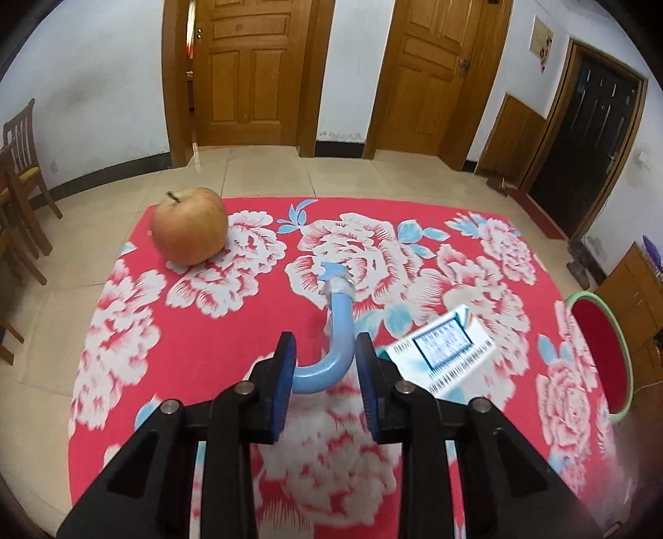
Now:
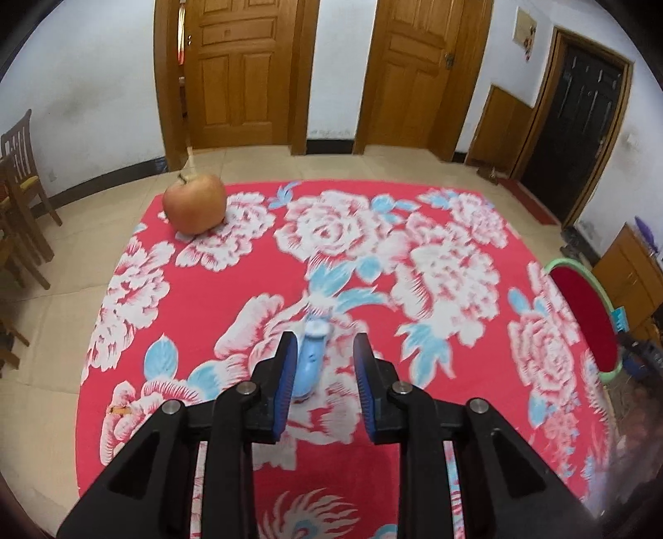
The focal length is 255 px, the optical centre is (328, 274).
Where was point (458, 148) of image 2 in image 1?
[469, 157]
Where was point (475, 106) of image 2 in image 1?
[489, 115]
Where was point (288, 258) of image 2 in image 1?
[303, 305]
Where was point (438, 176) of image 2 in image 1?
[448, 185]
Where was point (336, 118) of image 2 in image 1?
[347, 120]
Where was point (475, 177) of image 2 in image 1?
[485, 187]
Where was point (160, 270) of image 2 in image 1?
[148, 309]
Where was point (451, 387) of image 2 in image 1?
hidden
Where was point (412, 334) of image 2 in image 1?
hidden
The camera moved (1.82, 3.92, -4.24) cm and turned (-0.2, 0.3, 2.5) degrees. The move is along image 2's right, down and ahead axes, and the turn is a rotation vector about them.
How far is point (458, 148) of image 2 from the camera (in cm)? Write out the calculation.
Match in image 1: (469, 157)
Lens distortion: too large to triangulate
Estimated depth ≈ 190.6 cm
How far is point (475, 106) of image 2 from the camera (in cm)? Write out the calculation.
Match in image 1: (489, 115)
Lens distortion: too large to triangulate
Estimated depth ≈ 155.9 cm
